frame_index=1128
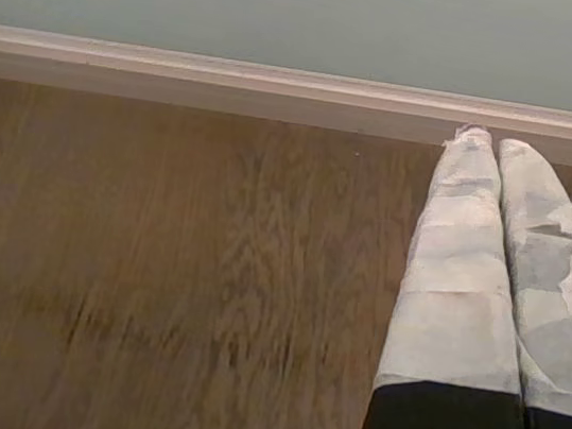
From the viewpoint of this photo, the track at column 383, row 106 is 729 millimeters away.
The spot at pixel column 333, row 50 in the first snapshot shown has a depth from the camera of 698 millimeters.
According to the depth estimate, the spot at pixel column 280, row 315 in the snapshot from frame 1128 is 707 millimeters from the camera.
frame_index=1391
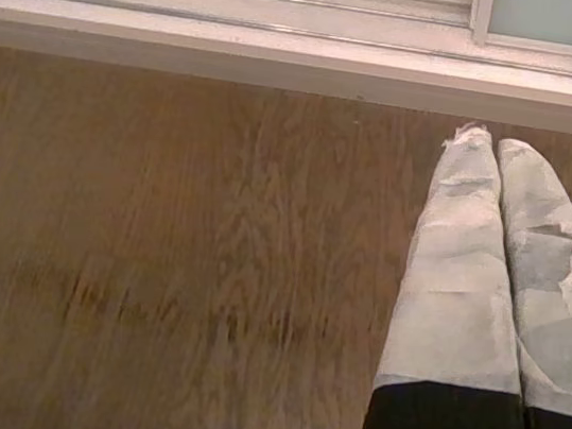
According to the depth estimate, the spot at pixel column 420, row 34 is 696 millimeters from the camera.
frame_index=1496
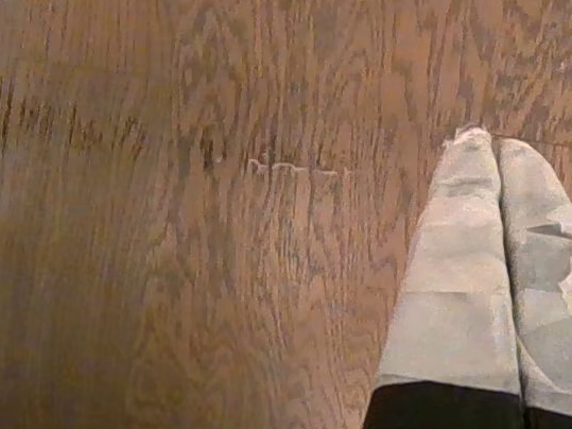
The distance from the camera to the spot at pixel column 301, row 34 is 546 millimeters.
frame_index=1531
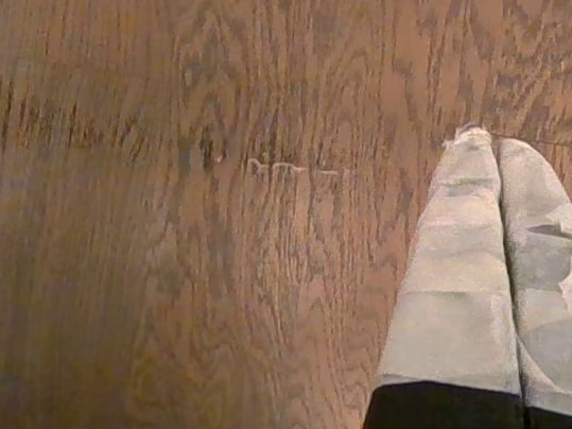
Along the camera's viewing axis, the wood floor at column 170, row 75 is 567 millimeters out.
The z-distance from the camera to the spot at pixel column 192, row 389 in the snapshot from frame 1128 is 692 millimeters.
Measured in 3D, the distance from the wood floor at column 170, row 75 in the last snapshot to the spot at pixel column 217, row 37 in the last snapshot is 48 millimeters.
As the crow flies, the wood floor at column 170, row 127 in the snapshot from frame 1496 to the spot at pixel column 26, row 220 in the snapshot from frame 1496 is 138 millimeters.
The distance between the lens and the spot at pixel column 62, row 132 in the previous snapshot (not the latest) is 586 millimeters.
